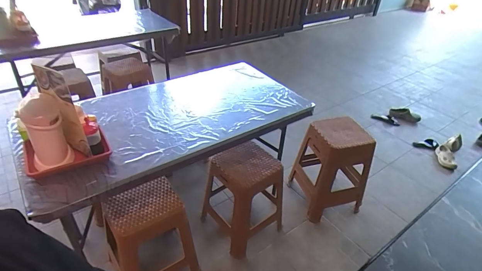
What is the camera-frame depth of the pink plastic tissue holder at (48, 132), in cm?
98.1
